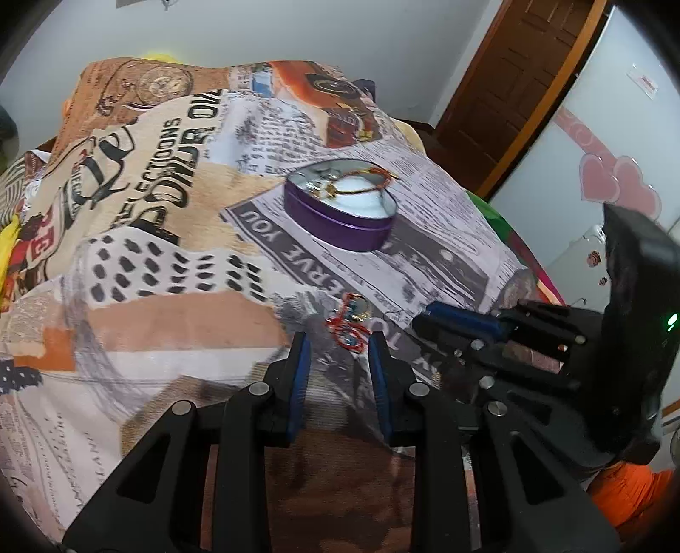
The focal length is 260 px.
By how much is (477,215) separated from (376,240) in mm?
204

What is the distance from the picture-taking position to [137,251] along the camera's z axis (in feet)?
0.41

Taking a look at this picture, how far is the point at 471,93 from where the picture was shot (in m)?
1.46

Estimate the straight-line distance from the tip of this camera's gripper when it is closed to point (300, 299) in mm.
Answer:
54

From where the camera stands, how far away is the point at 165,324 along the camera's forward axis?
0.11m

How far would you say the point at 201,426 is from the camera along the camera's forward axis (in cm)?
6.2

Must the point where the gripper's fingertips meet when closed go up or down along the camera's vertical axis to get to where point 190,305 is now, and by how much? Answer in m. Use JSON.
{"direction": "up", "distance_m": 0.018}

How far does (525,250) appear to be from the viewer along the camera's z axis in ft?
1.03

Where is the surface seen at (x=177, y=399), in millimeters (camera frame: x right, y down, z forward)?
(-72, 55, 88)

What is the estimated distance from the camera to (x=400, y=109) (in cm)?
170.7

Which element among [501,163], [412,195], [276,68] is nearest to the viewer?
[412,195]

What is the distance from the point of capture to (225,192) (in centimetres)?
21.5

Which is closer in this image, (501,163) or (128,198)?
(128,198)

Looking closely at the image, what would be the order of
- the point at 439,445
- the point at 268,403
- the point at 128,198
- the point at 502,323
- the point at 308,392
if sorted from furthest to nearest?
the point at 128,198 > the point at 502,323 > the point at 308,392 > the point at 268,403 > the point at 439,445

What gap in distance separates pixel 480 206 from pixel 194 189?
364 mm

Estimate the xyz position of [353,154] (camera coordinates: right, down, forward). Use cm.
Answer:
(1.6, -15.2, 30.8)

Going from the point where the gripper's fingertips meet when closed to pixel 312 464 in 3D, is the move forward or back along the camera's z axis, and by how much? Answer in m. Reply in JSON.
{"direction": "back", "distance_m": 0.034}

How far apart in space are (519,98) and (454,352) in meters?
1.97

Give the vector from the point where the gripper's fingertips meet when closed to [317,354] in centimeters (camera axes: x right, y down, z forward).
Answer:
(-1.3, 0.9, 0.9)

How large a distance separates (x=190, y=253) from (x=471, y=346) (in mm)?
185

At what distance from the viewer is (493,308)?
8.19 inches

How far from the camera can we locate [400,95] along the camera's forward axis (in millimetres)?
1565

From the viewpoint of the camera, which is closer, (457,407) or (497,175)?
(457,407)

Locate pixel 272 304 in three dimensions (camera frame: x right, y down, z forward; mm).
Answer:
(-42, 18, 156)

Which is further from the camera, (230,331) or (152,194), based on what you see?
(152,194)

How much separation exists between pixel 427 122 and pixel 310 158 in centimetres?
219.1

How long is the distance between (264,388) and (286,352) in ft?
0.16
